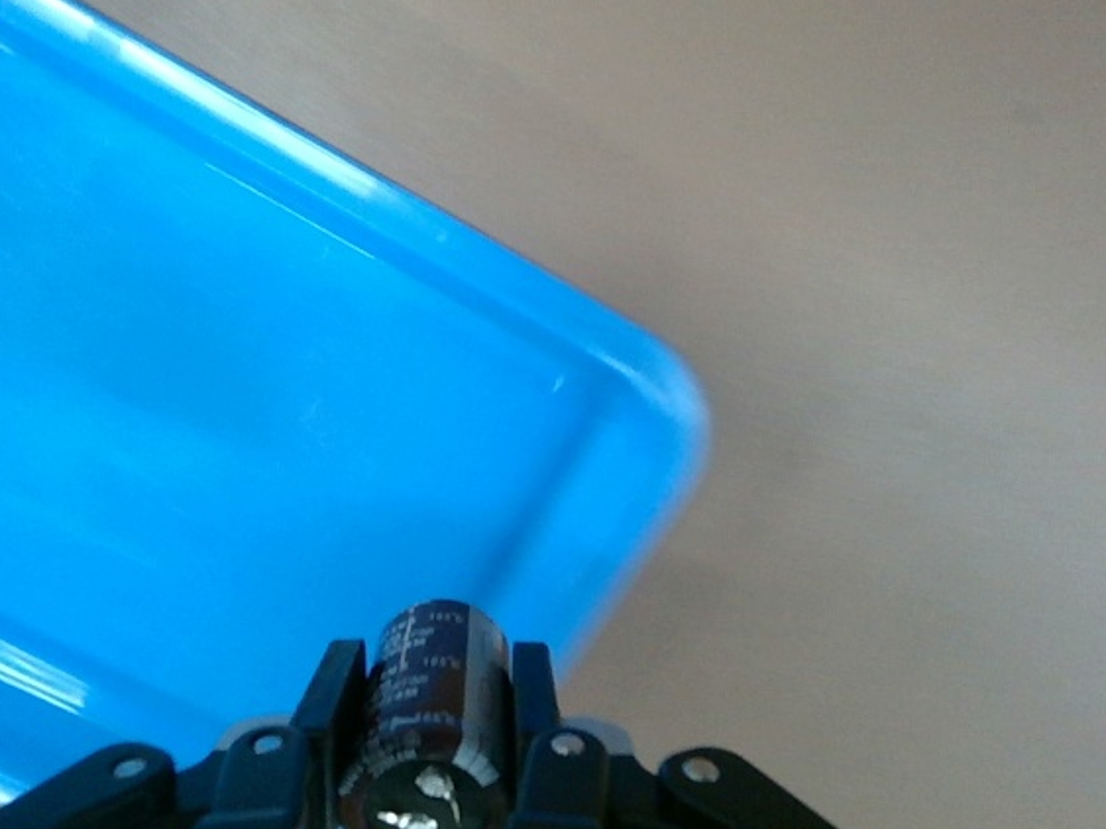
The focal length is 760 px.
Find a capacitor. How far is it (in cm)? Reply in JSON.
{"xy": [423, 790], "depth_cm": 12.7}
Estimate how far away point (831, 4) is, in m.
0.228
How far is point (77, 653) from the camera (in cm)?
29.1
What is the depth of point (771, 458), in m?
0.267
